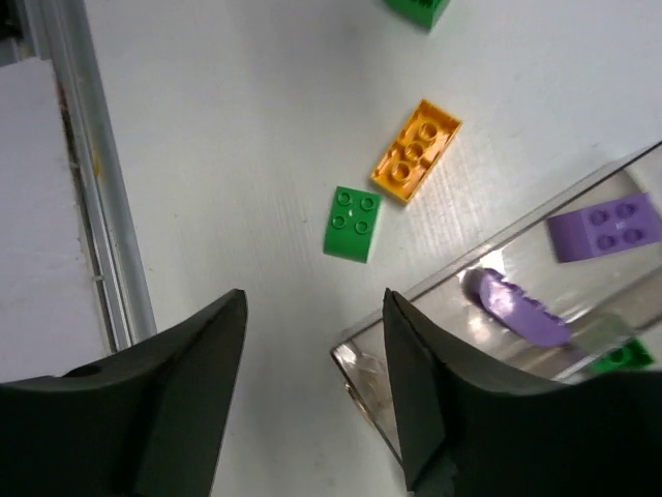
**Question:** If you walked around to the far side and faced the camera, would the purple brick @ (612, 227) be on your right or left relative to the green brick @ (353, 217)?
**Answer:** left

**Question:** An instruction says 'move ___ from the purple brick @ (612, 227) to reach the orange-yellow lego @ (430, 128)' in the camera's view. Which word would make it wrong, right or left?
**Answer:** right

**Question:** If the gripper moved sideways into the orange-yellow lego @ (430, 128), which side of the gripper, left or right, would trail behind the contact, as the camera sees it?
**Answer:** left

